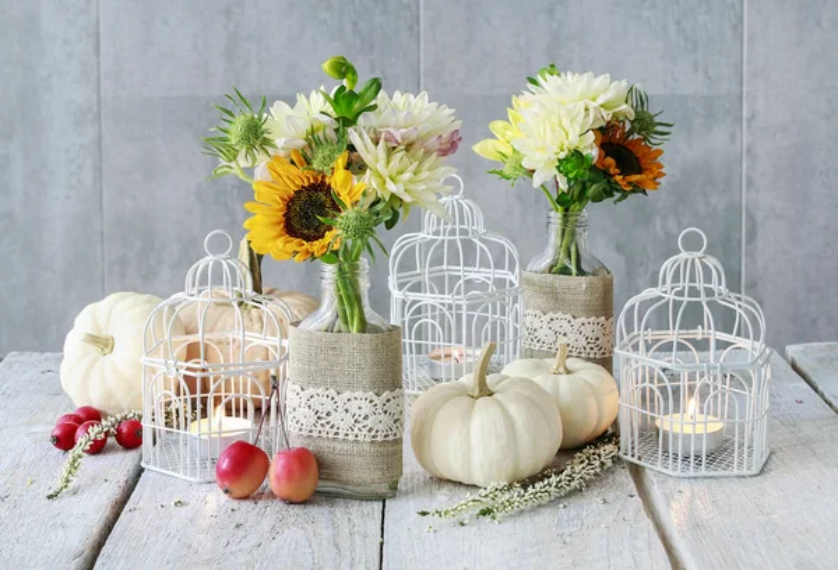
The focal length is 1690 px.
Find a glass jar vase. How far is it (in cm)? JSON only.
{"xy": [347, 389], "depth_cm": 95.0}
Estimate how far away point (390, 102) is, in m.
0.956
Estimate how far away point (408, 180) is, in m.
0.926
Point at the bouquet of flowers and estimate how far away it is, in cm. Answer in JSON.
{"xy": [335, 171], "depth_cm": 92.2}
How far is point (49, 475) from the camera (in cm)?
100.6
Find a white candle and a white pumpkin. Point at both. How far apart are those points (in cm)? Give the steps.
White candle: at (692, 432), depth ≈ 100.6 cm
White pumpkin: at (485, 428), depth ≈ 95.6 cm
Offset across the image ≈ 12.5 cm
Depth offset = 100.6 - 95.6 = 5.0 cm
Straight-line distance = √(offset across the image² + depth offset²) = √(12.5² + 5.0²) = 13.5 cm
